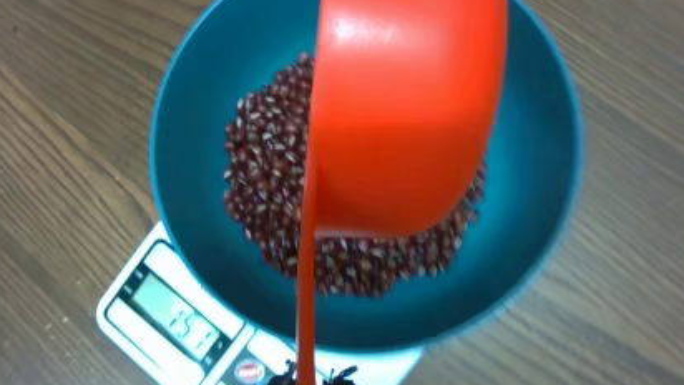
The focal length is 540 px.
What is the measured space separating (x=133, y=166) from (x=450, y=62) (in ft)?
0.89

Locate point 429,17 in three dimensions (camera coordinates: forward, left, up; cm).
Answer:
(8.9, -1.4, 2.9)

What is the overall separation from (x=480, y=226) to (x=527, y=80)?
69 millimetres

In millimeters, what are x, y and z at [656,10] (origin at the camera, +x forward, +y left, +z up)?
(320, -183, 106)

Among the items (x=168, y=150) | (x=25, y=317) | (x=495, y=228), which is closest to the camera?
(x=168, y=150)

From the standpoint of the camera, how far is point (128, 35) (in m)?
0.34

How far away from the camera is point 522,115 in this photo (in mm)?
238

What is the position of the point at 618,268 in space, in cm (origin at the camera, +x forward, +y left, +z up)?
(29.3, -14.9, -4.1)

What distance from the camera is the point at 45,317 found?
0.31 metres

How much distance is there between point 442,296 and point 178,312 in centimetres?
14.1

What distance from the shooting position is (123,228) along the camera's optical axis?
1.031 feet

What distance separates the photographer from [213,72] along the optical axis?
0.24m

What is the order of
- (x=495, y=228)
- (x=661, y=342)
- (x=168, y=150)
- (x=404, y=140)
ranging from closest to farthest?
(x=404, y=140), (x=168, y=150), (x=495, y=228), (x=661, y=342)

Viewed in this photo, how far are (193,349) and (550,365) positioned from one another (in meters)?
0.19

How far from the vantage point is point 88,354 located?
301 mm

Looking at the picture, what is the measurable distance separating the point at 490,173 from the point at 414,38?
0.18m

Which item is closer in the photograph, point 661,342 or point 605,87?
point 661,342

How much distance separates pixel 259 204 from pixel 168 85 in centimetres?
6.8

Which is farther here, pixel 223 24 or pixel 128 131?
pixel 128 131

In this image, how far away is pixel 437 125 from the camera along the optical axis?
93 mm

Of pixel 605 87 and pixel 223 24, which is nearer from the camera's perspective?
pixel 223 24

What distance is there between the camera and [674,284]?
0.29 metres

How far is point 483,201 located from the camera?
0.845 feet
